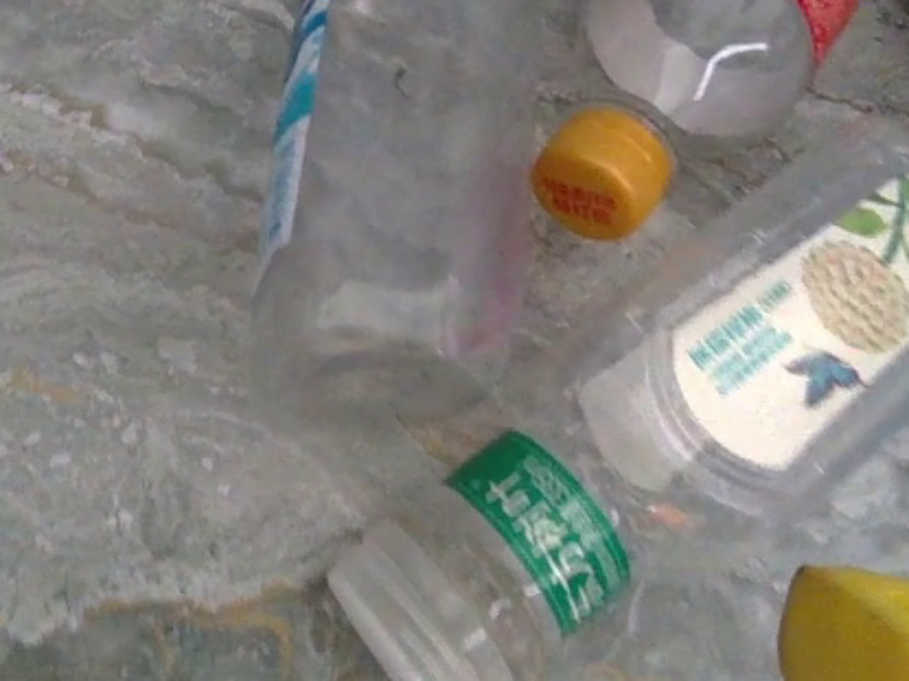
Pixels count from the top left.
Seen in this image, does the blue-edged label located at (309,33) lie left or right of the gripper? Left
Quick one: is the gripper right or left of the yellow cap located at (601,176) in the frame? Left
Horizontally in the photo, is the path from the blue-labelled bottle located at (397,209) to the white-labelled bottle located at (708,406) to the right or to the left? Right
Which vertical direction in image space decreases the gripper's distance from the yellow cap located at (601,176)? Up
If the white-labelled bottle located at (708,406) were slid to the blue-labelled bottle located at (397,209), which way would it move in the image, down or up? Up
